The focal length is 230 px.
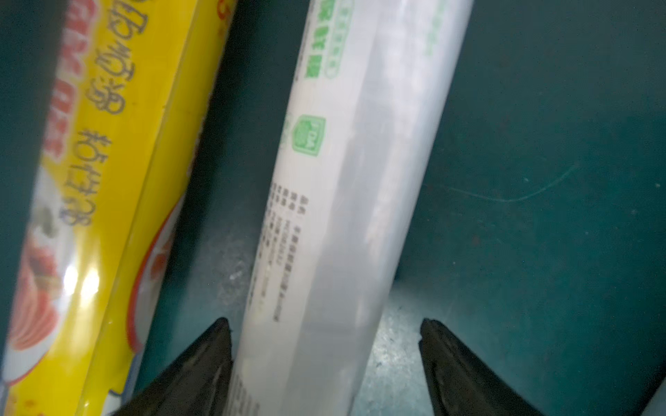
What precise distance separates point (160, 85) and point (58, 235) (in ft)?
0.168

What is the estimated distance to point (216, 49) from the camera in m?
0.078

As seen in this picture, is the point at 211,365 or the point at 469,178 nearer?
the point at 211,365

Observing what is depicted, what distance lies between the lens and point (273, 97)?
0.097 m

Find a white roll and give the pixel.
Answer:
(341, 180)

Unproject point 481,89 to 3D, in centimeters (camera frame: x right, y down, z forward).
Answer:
(6.3, -4.4, 9.7)

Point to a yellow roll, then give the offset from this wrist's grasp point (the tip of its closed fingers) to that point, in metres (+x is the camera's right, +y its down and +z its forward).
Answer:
(107, 180), offset (-0.065, -0.056, -0.027)

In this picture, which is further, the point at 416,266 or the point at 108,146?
the point at 416,266

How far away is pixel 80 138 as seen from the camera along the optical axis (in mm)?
66

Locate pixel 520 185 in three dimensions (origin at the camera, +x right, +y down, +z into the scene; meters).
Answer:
(0.084, -0.006, 0.103)

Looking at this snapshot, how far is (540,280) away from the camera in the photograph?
0.109m

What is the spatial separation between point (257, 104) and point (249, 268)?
0.221 ft

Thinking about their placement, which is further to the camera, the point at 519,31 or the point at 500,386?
the point at 519,31

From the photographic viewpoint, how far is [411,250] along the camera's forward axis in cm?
10.7

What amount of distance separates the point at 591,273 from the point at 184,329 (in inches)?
7.60

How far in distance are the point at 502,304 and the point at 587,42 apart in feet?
0.363

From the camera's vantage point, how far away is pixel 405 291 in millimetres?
109

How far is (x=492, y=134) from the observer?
0.327 feet

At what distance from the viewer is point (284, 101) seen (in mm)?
97
